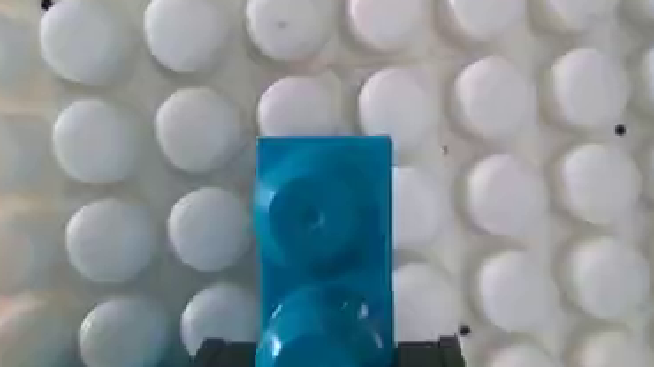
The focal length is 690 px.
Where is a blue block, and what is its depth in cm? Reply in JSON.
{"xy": [324, 189], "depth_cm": 13.0}
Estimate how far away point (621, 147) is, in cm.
22.6
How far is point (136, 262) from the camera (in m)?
0.21
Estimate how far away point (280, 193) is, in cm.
12.9
